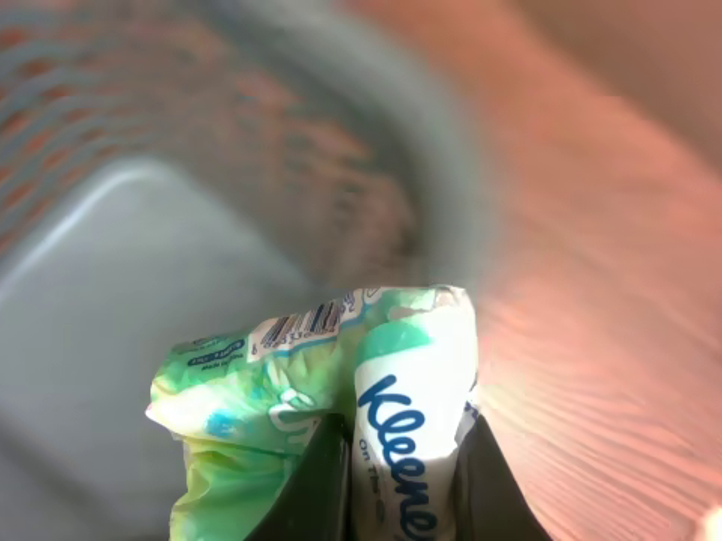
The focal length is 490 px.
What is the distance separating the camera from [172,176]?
40.5 centimetres

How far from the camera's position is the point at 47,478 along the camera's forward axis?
0.35 meters

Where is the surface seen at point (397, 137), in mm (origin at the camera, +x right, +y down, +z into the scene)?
(13, -45, 164)

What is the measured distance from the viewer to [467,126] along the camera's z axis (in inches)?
18.70

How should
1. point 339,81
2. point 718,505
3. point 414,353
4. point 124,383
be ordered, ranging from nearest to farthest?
point 414,353
point 339,81
point 124,383
point 718,505

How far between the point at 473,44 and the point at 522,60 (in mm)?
54

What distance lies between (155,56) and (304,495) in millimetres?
250

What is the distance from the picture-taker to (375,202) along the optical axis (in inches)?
8.18

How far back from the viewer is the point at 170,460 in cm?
36.1

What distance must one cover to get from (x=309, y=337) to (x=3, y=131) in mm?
317

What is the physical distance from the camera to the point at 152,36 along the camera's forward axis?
0.767ft

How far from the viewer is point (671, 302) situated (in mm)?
450

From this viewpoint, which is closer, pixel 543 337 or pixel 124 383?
pixel 124 383

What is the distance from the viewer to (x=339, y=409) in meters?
0.09

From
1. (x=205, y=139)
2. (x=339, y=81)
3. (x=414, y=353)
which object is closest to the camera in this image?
(x=414, y=353)

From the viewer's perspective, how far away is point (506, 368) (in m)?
0.42

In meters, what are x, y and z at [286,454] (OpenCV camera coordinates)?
(-0.015, 0.037, 0.100)

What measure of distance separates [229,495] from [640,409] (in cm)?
43.5

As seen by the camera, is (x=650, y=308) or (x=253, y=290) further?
(x=650, y=308)

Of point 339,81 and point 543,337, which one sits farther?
point 543,337

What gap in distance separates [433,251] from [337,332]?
0.07 m

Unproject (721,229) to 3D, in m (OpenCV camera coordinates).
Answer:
(0.362, -0.042, 0.471)

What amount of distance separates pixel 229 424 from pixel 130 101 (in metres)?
0.30
